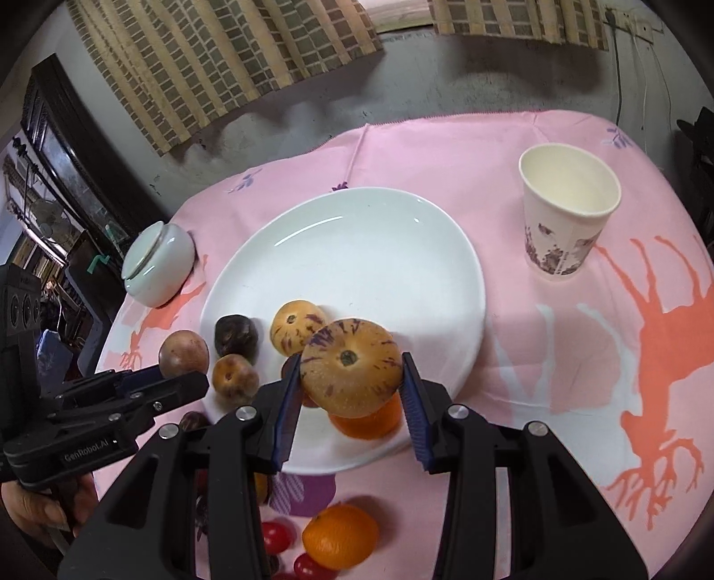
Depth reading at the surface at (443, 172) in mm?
approx. 263 mm
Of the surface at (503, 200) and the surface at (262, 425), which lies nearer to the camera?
the surface at (262, 425)
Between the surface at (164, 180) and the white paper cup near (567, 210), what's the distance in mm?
approx. 1472 mm
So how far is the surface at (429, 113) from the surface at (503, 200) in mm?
approx. 659 mm
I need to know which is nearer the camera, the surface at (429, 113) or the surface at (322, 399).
the surface at (322, 399)
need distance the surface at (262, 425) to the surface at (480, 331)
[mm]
approx. 127 mm
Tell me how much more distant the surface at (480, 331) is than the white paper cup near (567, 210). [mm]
approx. 39 mm
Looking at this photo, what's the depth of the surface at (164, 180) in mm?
approx. 1025 mm
